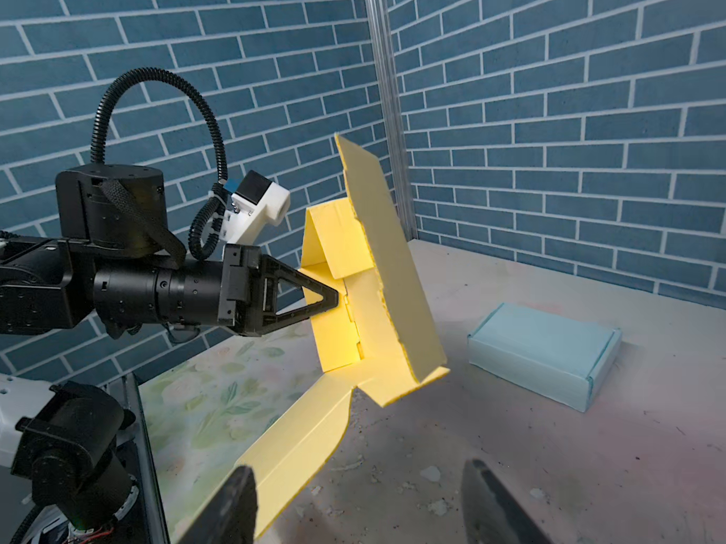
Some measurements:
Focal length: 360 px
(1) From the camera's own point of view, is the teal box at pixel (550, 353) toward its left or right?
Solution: Right
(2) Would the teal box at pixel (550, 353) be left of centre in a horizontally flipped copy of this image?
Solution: Yes
